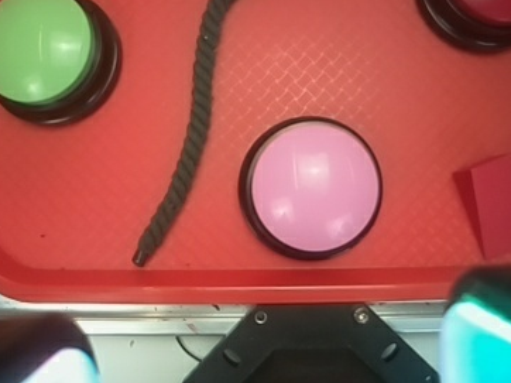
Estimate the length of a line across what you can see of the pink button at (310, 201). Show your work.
True size ≈ 7.9 cm
Opposite edges: (310, 119), (310, 259)
Size in pixels = 259 − 119 = 140 px
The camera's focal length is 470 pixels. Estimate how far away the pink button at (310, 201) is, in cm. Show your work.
Depth = focal length × true size ÷ size in pixels = 470 × 7.9 ÷ 140 = 26.5 cm
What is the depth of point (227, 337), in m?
0.28
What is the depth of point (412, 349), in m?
0.27
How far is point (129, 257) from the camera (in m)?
0.29
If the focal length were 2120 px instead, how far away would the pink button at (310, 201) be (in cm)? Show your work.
Depth = focal length × true size ÷ size in pixels = 2120 × 7.9 ÷ 140 = 119.6 cm
